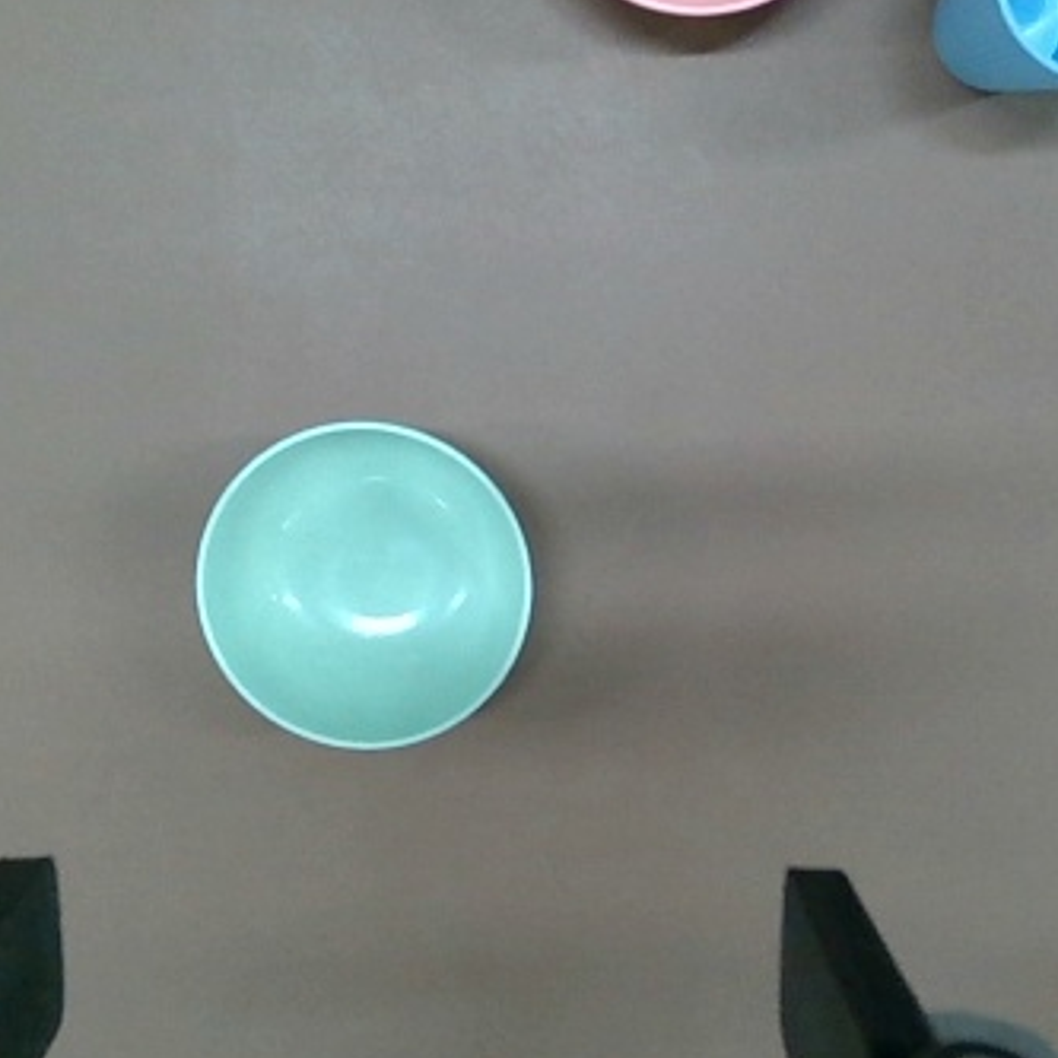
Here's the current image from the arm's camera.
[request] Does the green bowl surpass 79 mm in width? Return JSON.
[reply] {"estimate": true}
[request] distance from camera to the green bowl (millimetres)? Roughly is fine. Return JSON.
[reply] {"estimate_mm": 540}
